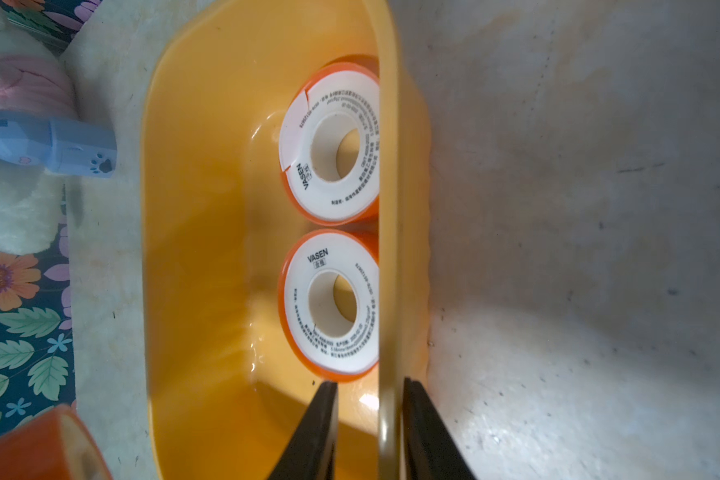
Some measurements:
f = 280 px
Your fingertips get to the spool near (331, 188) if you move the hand 1 cm left, 5 cm up and 7 cm forward.
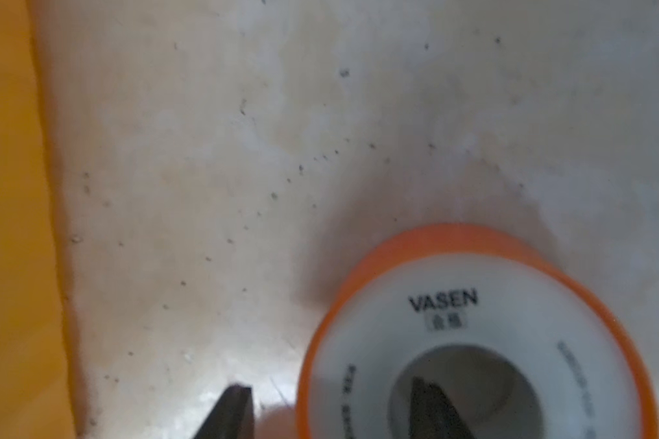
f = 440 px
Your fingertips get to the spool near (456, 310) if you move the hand 3 cm right, 2 cm up and 0 cm forward.
